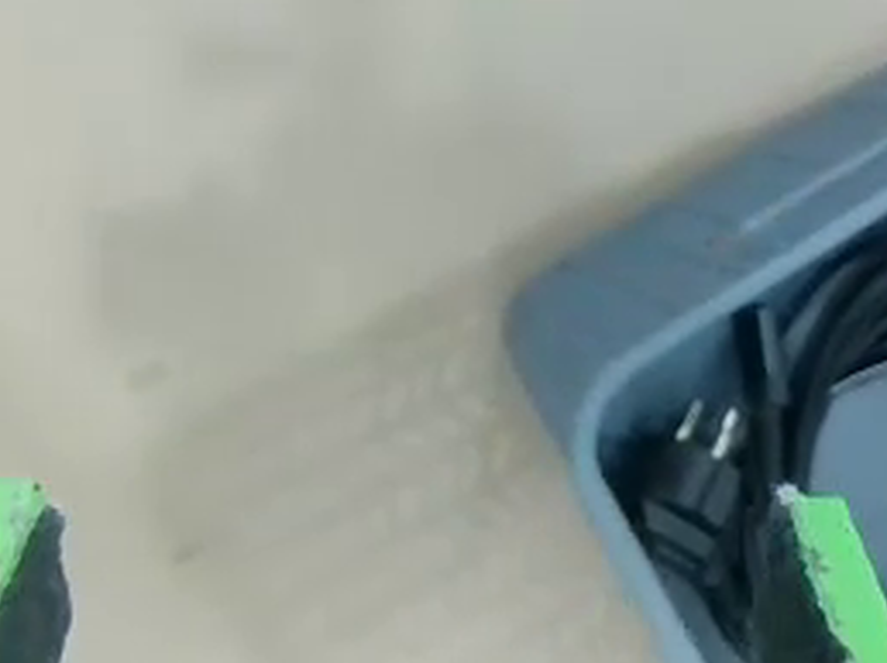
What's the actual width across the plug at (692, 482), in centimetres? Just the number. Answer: 3.1
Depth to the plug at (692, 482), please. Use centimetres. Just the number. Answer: 36.6
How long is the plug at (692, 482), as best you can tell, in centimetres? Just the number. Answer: 5.4
